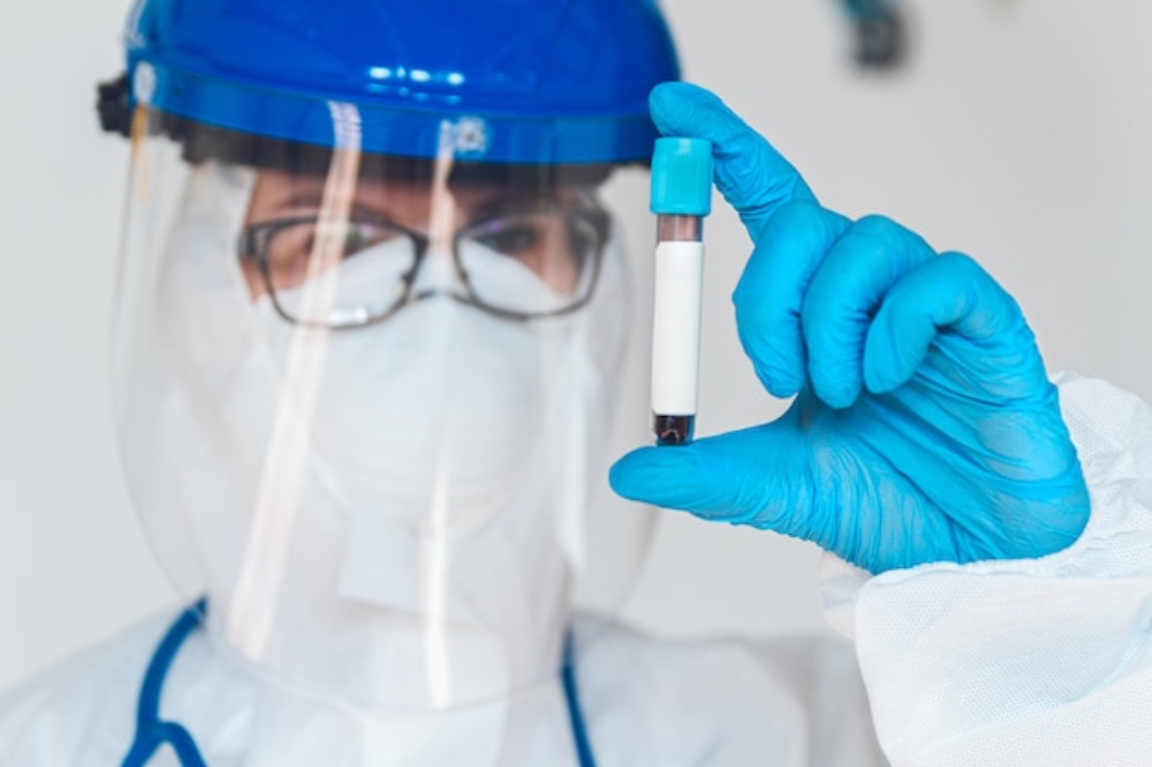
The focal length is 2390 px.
[INFO] the black-framed eyeglasses overall length: 12.0 cm
[INFO] depth to the black-framed eyeglasses: 79.9 cm
[INFO] length (the test tube): 8.6 cm
[INFO] measured depth of the blue test tube cap: 68.6 cm
[INFO] the test tube width, estimated: 1.3 cm
[INFO] estimated width of the blue latex glove: 11.0 cm
[INFO] the blue test tube cap est. width: 1.7 cm
